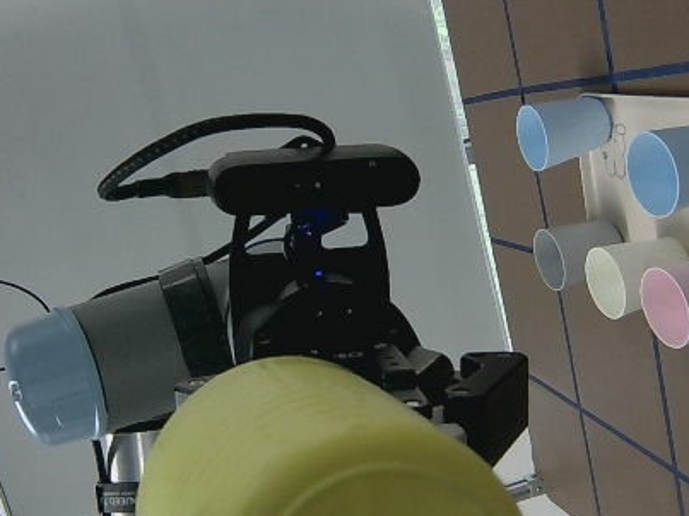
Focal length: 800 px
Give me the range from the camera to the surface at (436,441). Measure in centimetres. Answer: 13.7 centimetres.
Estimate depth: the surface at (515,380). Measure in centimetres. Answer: 30.0 centimetres.
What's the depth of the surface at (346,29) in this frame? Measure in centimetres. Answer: 242.6 centimetres.
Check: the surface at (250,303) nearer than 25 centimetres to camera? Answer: No.
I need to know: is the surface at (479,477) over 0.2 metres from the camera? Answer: No.
